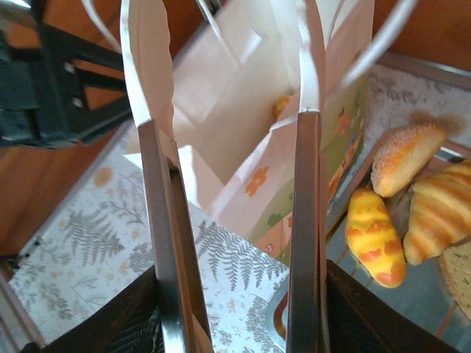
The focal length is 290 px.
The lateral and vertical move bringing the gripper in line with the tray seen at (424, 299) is 9 inches right and 8 inches down.
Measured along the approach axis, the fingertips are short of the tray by 7 inches.
